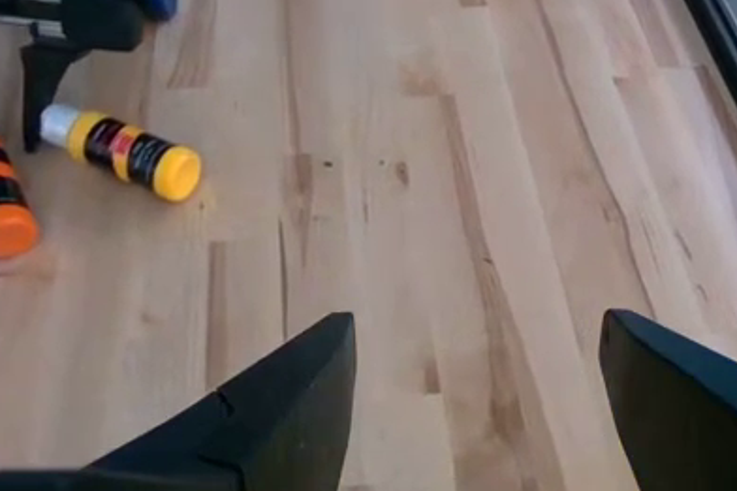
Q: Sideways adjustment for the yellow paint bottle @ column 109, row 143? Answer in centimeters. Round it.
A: Left by 21 cm
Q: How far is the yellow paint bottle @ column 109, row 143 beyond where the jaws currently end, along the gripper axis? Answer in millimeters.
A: 275 mm
